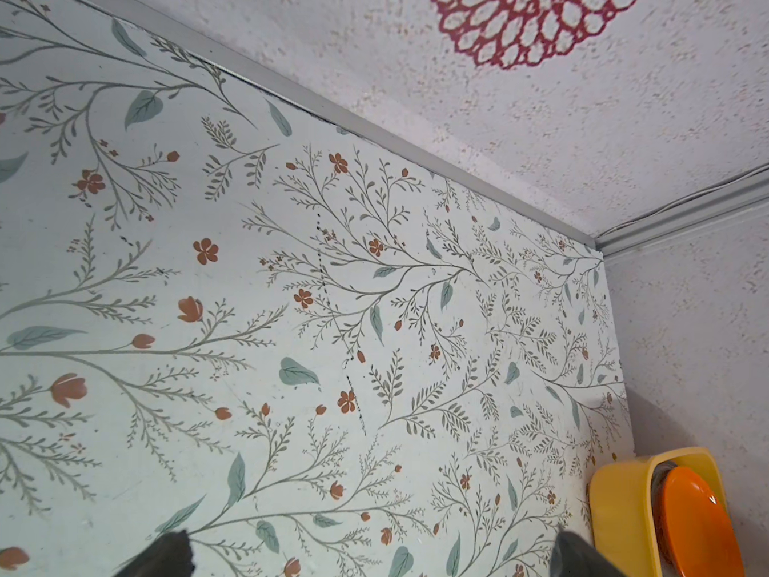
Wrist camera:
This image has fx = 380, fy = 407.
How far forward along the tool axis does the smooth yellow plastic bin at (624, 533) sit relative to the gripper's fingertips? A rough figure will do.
Close to 21 centimetres.
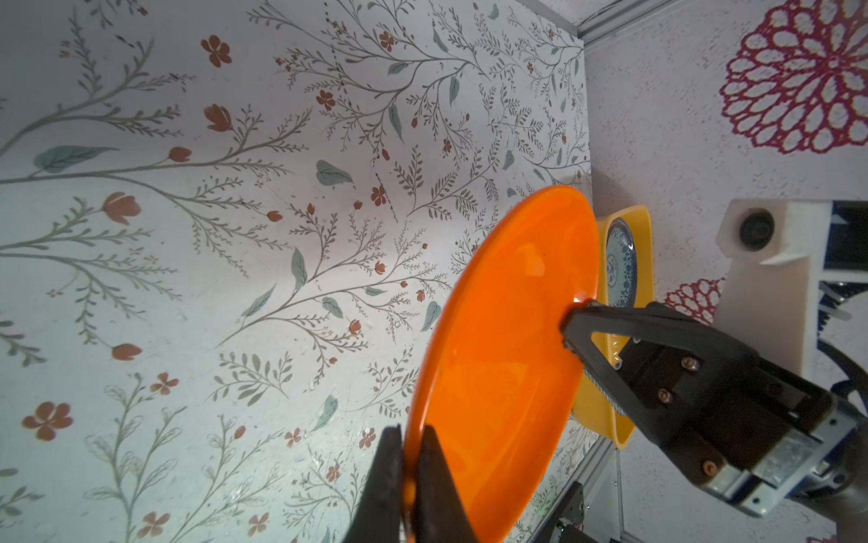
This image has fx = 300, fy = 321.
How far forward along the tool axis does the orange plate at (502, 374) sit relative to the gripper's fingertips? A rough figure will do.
Close to 5 centimetres.
